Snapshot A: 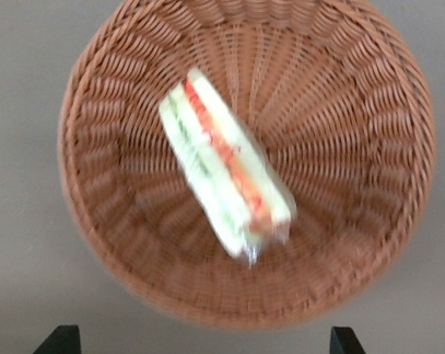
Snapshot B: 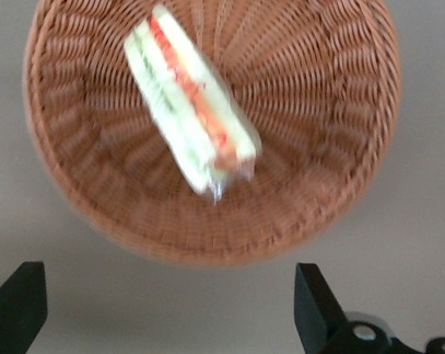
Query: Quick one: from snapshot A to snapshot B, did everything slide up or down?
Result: up
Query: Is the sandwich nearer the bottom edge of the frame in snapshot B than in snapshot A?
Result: no
